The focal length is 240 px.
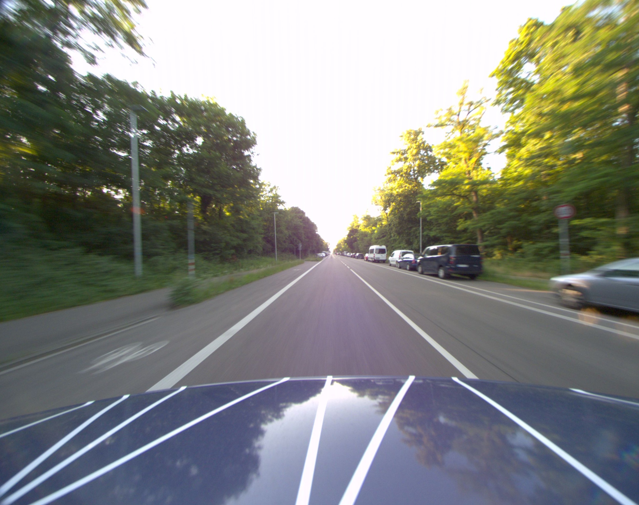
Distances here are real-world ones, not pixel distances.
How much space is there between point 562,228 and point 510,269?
4.23 meters

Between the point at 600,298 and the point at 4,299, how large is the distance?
15.1 metres

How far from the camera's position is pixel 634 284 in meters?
4.86

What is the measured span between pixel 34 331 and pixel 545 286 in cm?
1754

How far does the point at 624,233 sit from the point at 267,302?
17117 mm

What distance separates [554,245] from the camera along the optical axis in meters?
15.3

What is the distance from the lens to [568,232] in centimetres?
1800

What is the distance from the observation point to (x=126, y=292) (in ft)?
33.5

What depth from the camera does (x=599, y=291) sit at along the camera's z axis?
545 cm

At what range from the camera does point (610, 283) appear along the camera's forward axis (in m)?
5.31

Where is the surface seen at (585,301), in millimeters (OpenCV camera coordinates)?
(6669, 1230, 5779)

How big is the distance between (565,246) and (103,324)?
75.7ft

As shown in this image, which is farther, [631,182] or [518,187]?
[518,187]

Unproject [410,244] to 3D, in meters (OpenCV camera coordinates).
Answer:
(14.34, -1.25, 37.30)

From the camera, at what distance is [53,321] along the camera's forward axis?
22.5 ft

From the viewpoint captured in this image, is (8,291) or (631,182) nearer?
(8,291)

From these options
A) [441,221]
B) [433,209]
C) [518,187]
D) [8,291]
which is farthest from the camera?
[433,209]

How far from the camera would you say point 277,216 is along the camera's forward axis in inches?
1831

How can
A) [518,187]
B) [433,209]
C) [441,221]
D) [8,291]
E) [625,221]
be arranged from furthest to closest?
[433,209] > [441,221] > [518,187] > [625,221] > [8,291]

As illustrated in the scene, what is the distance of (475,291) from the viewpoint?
986 centimetres

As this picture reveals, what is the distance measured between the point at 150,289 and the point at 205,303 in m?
4.38

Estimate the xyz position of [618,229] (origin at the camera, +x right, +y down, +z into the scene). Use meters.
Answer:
(14.71, -1.12, 11.32)

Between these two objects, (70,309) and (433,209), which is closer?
(70,309)
